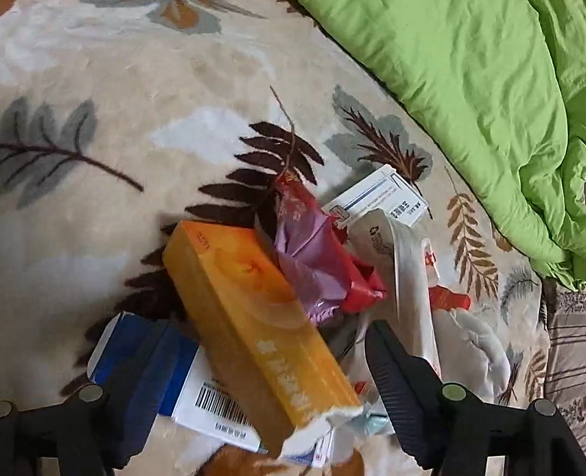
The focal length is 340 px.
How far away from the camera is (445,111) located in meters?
0.367

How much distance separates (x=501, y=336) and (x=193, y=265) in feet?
1.496

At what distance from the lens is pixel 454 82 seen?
379 mm

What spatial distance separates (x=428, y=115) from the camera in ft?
1.202

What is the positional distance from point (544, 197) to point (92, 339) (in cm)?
70.3

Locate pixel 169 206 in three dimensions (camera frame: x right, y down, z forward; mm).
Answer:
(-61, -16, 158)

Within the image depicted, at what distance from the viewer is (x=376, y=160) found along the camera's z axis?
11.72 inches

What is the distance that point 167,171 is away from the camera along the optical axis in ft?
0.523

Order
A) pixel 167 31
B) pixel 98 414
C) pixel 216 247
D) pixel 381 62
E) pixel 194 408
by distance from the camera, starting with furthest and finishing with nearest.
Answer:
pixel 381 62
pixel 167 31
pixel 216 247
pixel 194 408
pixel 98 414

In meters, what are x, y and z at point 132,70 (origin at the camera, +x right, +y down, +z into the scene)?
(-0.086, -0.092, 0.151)

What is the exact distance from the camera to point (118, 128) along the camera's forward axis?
143mm

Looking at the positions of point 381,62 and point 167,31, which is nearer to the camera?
point 167,31

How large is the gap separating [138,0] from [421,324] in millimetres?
272

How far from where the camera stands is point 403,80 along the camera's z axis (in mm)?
339

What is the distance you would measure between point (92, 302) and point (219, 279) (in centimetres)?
5.9

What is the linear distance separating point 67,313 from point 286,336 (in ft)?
0.304

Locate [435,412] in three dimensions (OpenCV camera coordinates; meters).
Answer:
(0.035, 0.042, 0.069)

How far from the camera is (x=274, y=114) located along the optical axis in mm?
225

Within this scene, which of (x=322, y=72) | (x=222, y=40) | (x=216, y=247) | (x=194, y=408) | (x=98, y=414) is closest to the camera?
(x=98, y=414)

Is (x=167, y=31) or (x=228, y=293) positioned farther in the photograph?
(x=167, y=31)

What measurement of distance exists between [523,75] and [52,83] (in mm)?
608

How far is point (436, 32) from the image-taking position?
1.101 ft

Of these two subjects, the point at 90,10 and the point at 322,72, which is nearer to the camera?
the point at 90,10
